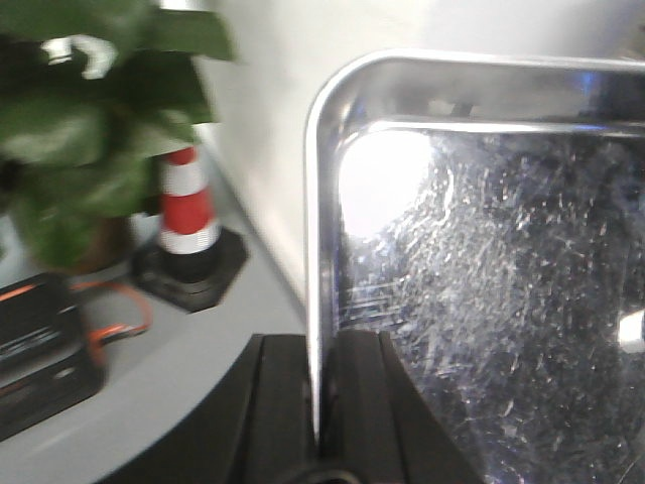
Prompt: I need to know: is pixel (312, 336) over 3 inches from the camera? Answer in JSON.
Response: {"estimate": true}

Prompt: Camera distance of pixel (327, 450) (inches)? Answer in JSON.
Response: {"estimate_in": 3.4}

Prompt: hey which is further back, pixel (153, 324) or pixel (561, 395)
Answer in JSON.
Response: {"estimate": "pixel (153, 324)"}

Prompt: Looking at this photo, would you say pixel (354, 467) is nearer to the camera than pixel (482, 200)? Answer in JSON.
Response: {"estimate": true}

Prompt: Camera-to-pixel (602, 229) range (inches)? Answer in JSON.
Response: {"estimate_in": 7.3}

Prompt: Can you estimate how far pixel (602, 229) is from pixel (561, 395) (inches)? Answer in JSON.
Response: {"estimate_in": 2.5}

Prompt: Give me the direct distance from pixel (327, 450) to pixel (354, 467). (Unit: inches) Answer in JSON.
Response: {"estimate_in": 0.5}

